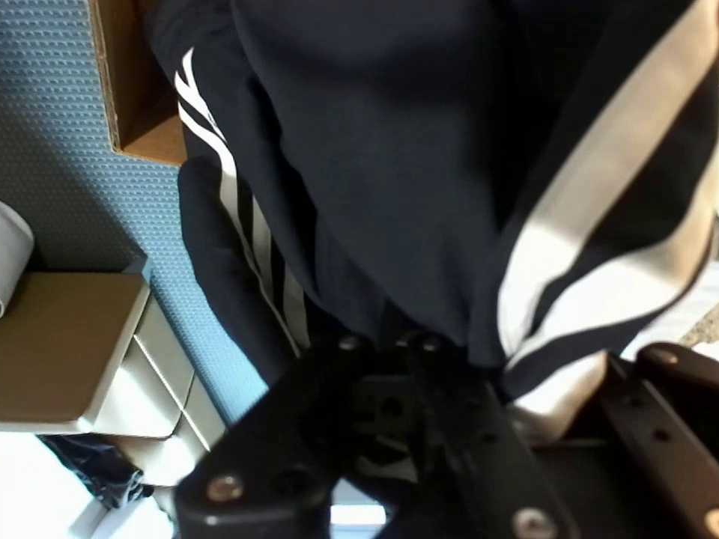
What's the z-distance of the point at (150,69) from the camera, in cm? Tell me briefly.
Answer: The point at (150,69) appears at a camera distance of 46.1cm.
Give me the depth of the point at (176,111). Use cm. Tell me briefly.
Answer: The point at (176,111) appears at a camera distance of 46.5cm.
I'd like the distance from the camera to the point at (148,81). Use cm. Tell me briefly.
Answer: From where the picture was taken, the point at (148,81) is about 46.0cm away.
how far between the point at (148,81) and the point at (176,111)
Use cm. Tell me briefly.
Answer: A string stretched from the point at (148,81) to the point at (176,111) would measure 3.1cm.
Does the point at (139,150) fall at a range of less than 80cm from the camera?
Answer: yes
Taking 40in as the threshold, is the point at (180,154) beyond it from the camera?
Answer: no
